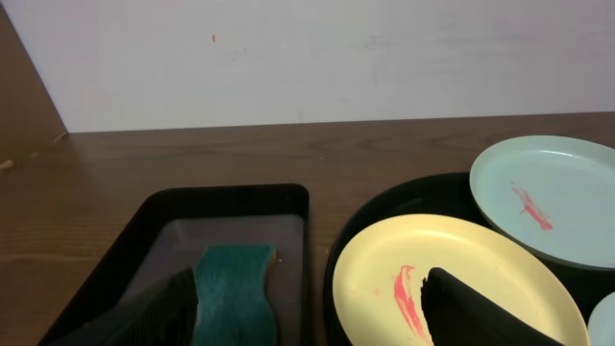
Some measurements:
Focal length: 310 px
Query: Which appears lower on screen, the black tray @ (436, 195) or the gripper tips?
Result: The gripper tips.
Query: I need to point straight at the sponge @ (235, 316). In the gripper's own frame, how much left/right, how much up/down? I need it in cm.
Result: left by 5.5 and down by 12.8
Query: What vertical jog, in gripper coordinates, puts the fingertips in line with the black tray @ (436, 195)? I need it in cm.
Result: down by 12.2
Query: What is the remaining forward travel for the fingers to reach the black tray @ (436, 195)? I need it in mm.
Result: 265
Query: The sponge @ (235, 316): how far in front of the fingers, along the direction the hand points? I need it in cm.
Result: 9.2
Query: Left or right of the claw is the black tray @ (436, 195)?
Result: right
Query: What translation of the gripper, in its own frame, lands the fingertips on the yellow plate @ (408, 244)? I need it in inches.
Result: right by 4.0, down by 5.2 and forward by 7.2
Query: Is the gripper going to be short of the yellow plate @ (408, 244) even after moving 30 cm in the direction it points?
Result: No.
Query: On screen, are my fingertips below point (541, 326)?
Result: No.
